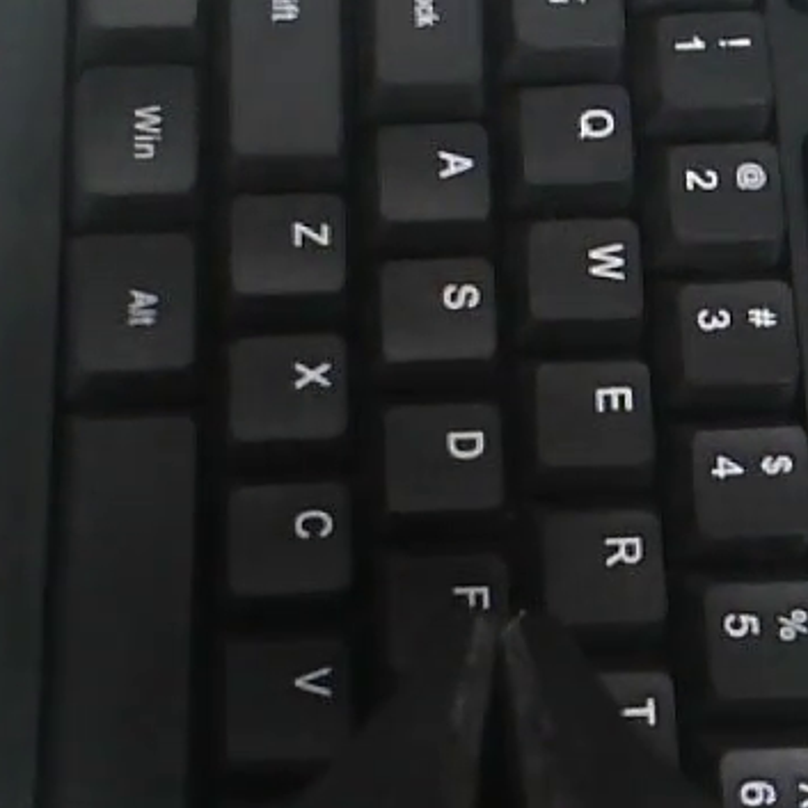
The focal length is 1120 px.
<question>How far is the keyboard located at (440, 305) from the end effector fingertips?</question>
<answer>5.7 centimetres, roughly.</answer>
